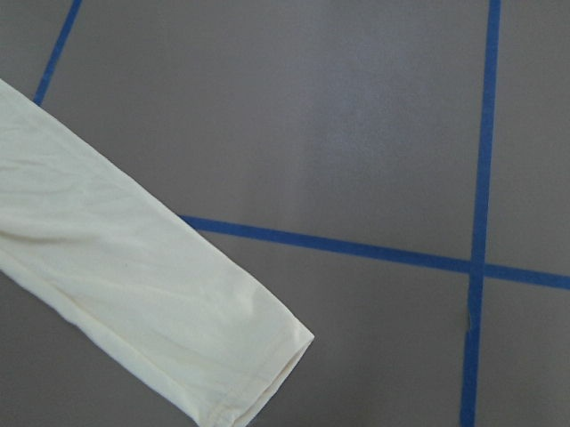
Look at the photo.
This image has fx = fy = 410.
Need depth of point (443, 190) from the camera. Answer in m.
0.33
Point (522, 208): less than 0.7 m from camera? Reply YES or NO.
YES
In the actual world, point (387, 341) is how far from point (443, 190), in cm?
12
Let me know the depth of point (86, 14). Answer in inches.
16
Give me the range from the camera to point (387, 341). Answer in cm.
30
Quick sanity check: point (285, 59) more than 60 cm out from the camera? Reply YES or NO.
NO
